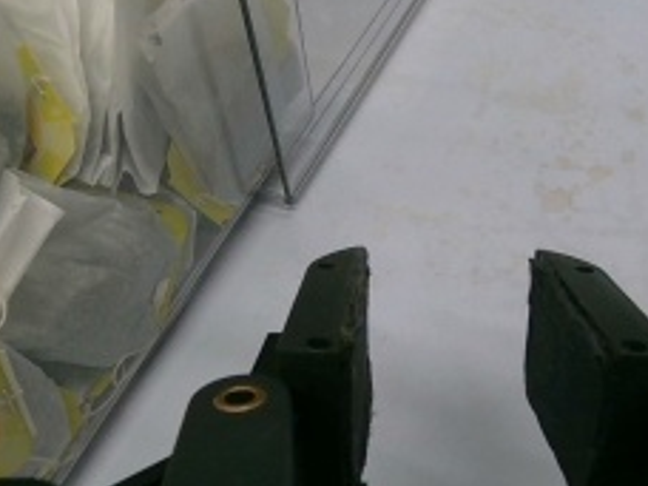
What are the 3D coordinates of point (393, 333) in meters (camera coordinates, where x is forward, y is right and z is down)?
(0.151, 0.018, 0.023)

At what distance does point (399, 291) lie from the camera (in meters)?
0.16

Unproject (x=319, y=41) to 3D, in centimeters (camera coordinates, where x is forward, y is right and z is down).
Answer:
(24.5, -0.1, -7.8)

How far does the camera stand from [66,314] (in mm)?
129

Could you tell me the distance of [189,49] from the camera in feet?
0.46

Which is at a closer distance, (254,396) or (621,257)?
(254,396)

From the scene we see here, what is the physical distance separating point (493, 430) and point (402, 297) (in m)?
0.04

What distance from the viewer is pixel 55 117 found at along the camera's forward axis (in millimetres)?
128

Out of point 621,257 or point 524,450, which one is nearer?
point 524,450

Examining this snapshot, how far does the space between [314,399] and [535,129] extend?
5.91 inches

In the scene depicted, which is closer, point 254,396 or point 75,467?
point 254,396

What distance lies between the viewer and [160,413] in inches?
5.76

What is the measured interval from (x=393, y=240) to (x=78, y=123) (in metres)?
0.08

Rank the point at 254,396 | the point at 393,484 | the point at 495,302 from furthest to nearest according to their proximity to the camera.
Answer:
the point at 495,302, the point at 393,484, the point at 254,396

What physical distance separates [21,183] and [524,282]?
0.376 feet

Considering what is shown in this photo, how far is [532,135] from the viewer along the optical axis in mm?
194

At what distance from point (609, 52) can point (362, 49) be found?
0.09 metres

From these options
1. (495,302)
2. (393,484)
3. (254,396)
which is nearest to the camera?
(254,396)

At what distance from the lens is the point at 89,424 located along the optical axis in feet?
0.45

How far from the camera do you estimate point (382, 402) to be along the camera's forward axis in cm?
13.9

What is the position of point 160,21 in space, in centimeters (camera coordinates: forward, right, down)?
(13.4, -3.3, -4.5)

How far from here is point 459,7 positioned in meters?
0.25

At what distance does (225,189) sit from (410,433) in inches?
3.13
